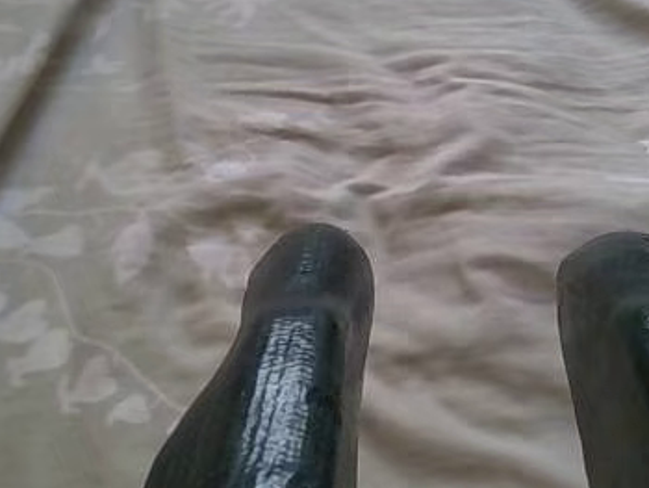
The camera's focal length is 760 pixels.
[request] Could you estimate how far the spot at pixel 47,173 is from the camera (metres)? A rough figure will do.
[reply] About 0.40 metres.
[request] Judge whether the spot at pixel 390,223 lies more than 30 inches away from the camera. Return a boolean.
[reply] False
